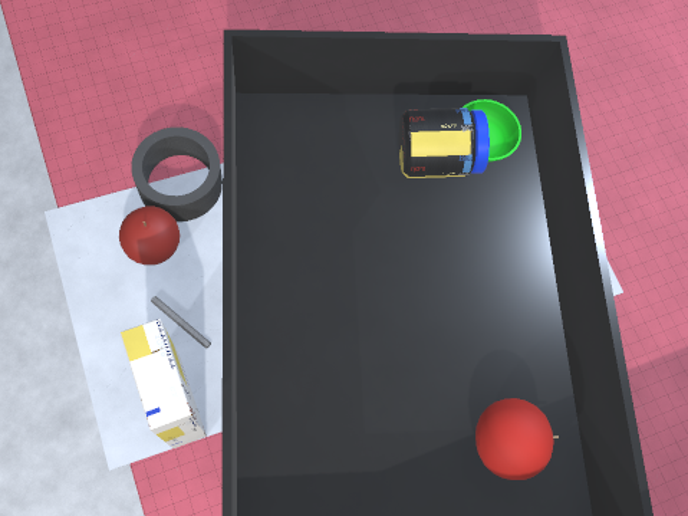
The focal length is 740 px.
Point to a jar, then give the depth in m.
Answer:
[443,143], 0.830 m

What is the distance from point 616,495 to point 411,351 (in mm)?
257

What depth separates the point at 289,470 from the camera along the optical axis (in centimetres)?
78.7

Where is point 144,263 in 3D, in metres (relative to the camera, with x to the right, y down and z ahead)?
(-0.221, 0.006, 0.819)

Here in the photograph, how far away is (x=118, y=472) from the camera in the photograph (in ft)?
4.599

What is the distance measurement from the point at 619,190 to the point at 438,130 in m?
0.278

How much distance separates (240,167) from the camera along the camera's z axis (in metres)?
0.901

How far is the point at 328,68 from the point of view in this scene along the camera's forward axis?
89.4cm

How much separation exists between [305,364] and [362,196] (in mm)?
219

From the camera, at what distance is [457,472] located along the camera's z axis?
0.804 meters

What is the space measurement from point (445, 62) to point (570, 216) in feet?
0.783

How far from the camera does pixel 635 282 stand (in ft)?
2.967

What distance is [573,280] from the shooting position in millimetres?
840

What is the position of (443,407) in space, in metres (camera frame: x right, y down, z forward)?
(0.111, 0.167, 0.826)

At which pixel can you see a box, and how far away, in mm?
[163,384], 638 mm

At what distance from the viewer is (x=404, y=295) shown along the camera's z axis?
0.866 meters
